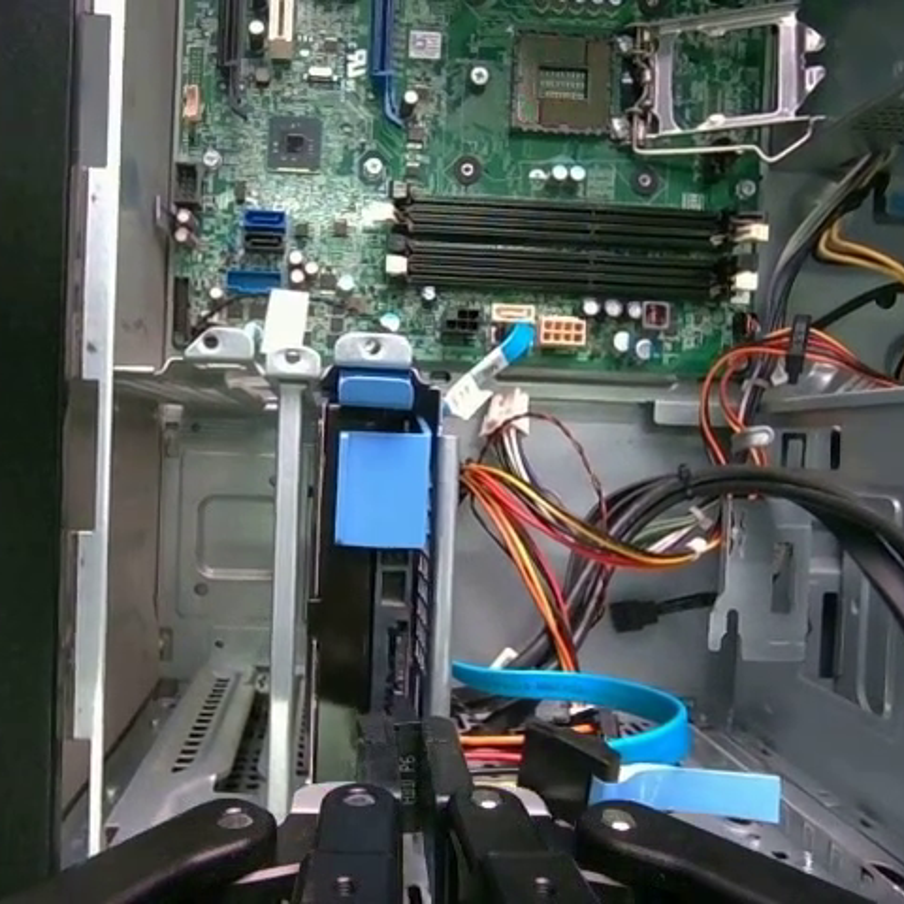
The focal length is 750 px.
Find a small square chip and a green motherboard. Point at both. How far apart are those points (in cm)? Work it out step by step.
Small square chip: pixel (562, 70), depth ≈ 31.1 cm
Green motherboard: pixel (307, 130), depth ≈ 30.7 cm
Offset in the image plane ≈ 11.0 cm
Depth offset = 31.1 − 30.7 = 0.4 cm
Total distance = √(offset in the image plane² + depth offset²) = √(11.0² + 0.4²) = 11.0 cm
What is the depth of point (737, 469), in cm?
26.7
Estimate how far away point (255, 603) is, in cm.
32.6
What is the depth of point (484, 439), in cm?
31.7
